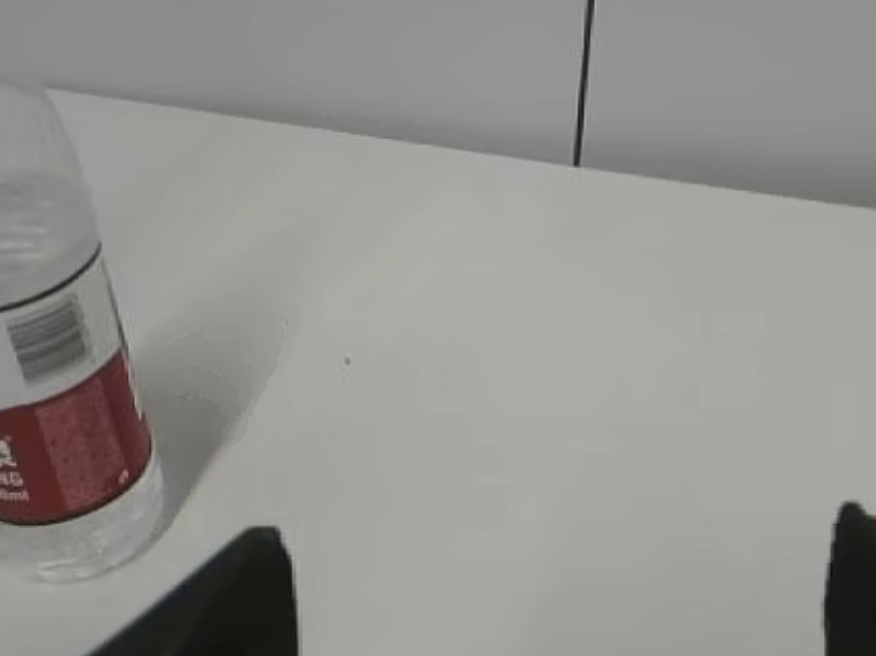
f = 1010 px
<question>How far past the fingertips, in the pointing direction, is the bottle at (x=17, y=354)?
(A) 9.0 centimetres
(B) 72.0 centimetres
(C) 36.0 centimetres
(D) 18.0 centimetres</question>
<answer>(D)</answer>
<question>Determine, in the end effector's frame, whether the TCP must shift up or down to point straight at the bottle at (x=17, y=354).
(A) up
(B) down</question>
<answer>(B)</answer>
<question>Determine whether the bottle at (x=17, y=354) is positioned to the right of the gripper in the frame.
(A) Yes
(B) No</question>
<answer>(B)</answer>
